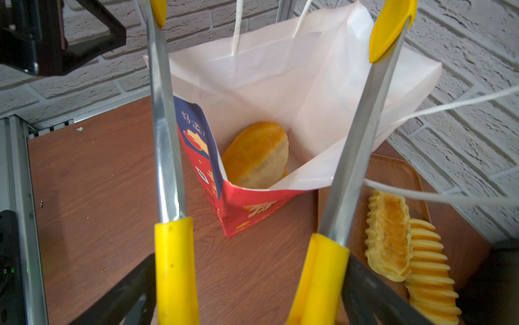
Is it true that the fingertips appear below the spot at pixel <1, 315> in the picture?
No.
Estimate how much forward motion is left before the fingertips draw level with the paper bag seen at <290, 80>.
19.0 cm forward.
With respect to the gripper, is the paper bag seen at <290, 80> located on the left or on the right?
Right for the paper bag seen at <290, 80>.
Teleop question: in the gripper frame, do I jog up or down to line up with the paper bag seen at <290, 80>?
It's up in the gripper's frame.
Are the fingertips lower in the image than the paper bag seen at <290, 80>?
Yes.
